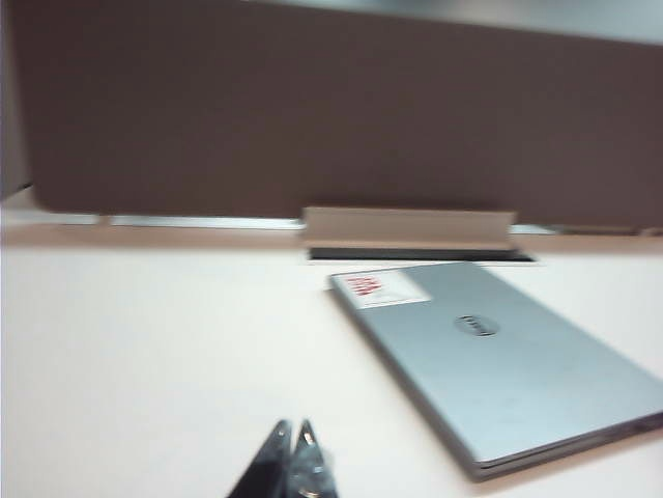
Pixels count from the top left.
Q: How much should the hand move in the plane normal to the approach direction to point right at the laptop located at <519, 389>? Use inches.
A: Shift 6.4 inches right and 8.9 inches down.
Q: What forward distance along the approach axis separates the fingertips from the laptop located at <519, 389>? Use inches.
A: About 9.3 inches along the axis.
